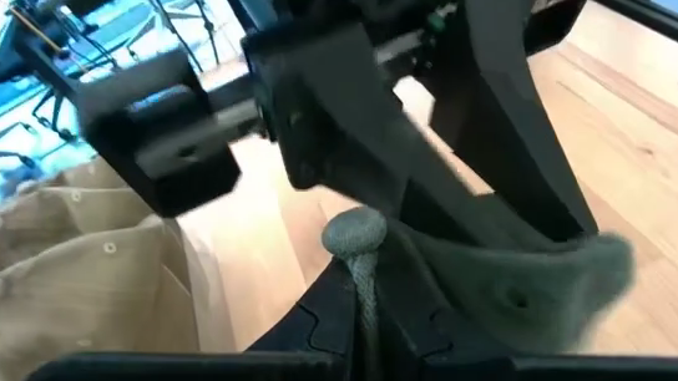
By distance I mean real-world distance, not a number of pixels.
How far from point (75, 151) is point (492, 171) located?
2.86 meters

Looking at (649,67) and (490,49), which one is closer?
(490,49)

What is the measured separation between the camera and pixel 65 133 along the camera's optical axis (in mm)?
2529

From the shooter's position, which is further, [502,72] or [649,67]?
[649,67]

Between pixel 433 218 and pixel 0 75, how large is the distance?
2774 millimetres

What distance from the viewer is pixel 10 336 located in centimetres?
24.6

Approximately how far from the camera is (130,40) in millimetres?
2660

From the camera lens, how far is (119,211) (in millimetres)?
312

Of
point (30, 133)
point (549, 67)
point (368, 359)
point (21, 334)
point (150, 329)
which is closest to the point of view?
point (368, 359)

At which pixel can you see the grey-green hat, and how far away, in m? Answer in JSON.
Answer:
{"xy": [505, 284], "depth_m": 0.109}

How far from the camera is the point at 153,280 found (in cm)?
29.6

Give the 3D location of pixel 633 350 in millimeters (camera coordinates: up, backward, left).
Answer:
(-118, -301, -216)

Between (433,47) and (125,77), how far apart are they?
102 mm

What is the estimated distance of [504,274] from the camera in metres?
0.11

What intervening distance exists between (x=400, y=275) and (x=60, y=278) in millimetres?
273

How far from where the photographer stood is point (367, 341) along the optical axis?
79 millimetres

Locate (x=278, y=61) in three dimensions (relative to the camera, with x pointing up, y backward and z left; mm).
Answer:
(35, -111, 17)

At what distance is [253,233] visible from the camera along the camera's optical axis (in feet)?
1.56
